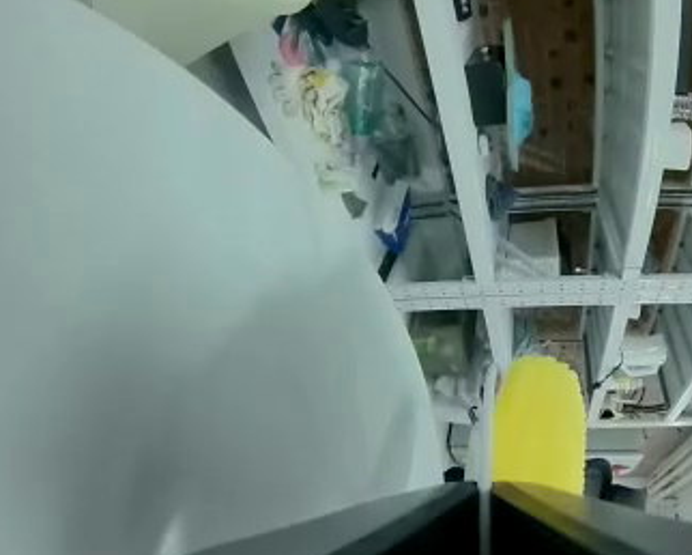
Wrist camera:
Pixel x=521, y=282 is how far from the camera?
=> Roughly 80.4 centimeters from the viewpoint.
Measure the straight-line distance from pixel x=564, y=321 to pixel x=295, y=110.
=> approx 170.3 centimeters
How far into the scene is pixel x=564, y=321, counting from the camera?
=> Maybe 156.7 centimeters.
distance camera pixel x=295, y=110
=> 81.4 centimeters from the camera.
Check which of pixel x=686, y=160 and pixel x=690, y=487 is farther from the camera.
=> Pixel x=690, y=487 is farther.
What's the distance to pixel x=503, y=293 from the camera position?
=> 85.3 centimeters, roughly.
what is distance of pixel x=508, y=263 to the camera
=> 90.3 centimeters, roughly.
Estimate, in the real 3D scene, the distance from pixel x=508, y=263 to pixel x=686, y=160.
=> Somewhere around 57.1 centimeters.
